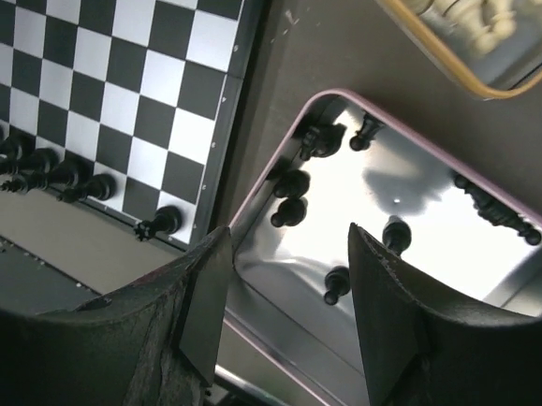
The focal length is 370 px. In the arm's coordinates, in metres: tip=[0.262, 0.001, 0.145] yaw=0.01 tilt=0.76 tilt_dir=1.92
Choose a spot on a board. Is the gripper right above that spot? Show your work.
Board: at (125, 50)
Where the gripper would land: (345, 185)
Error right in the image ≈ -0.175 m
Error up in the image ≈ 0.100 m
Image right, in the arm's axes = (cos(yaw), sin(yaw)) = (cos(0.01), sin(0.01)) = (1.000, 0.010)
Image up, in the arm's axes = (-sin(yaw), cos(yaw)) = (-0.010, 1.000)
Move = error right × image right + error up × image up = -0.175 × (1.000, 0.010) + 0.100 × (-0.010, 1.000) = (-0.176, 0.098) m
Goal = tip + move = (0.262, 0.001) + (-0.176, 0.098) = (0.086, 0.099) m
Distance to move = √((-0.176)² + 0.098²) = 0.201 m
Lined up (within 0.02 m)? 0.201 ≥ 0.02, so no
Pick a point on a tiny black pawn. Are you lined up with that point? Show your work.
Tiny black pawn: at (294, 183)
Where the gripper would land: (345, 185)
Error right in the image ≈ -0.036 m
Error up in the image ≈ 0.000 m
Image right, in the arm's axes = (cos(yaw), sin(yaw)) = (cos(0.01), sin(0.01)) = (1.000, 0.010)
Image up, in the arm's axes = (-sin(yaw), cos(yaw)) = (-0.010, 1.000)
Move = error right × image right + error up × image up = -0.036 × (1.000, 0.010) + 0.000 × (-0.010, 1.000) = (-0.036, 0.000) m
Goal = tip + move = (0.262, 0.001) + (-0.036, 0.000) = (0.226, 0.001) m
Distance to move = √((-0.036)² + 0.000²) = 0.036 m
Lined up (within 0.02 m)? 0.036 ≥ 0.02, so no
